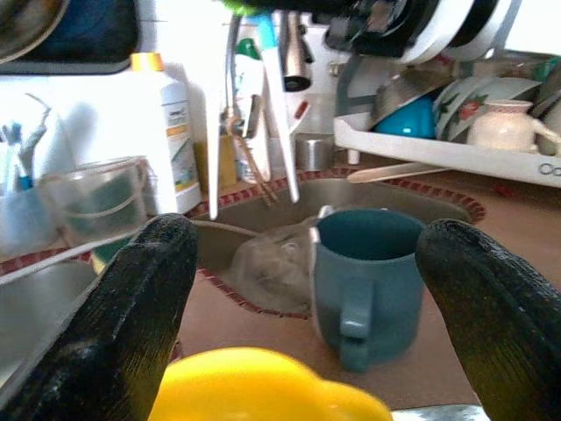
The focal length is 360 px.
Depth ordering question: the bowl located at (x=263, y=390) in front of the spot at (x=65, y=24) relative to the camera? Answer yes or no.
yes
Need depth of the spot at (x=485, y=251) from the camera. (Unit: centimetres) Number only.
7.9
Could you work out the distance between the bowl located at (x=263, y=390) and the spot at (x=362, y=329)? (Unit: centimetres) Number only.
6.2
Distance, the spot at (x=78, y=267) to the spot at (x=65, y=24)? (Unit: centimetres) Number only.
28.6
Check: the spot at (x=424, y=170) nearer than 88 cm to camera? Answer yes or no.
yes
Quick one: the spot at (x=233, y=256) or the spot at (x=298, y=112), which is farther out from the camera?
spot at (x=298, y=112)
